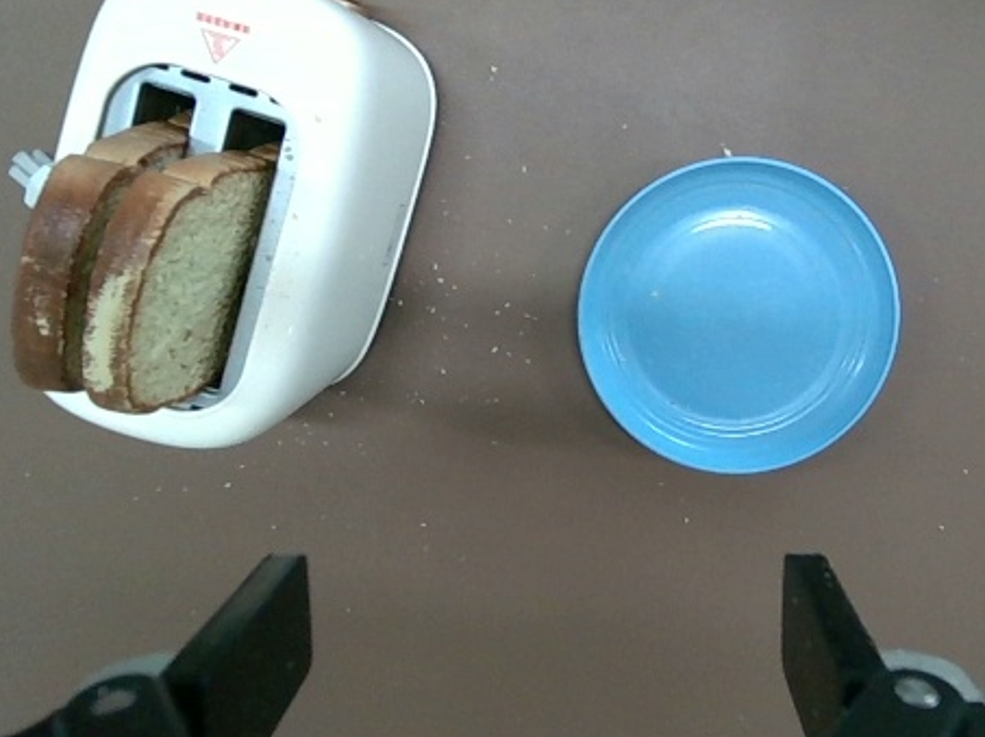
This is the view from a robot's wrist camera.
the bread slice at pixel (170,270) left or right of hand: left
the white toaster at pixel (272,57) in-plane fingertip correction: left: 133 millimetres and up: 131 millimetres
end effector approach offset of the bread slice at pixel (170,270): 163 millimetres
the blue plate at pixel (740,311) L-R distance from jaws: right: 98 millimetres
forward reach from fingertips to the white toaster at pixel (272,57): 212 millimetres
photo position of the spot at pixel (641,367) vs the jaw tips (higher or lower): higher
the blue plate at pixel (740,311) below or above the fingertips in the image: above
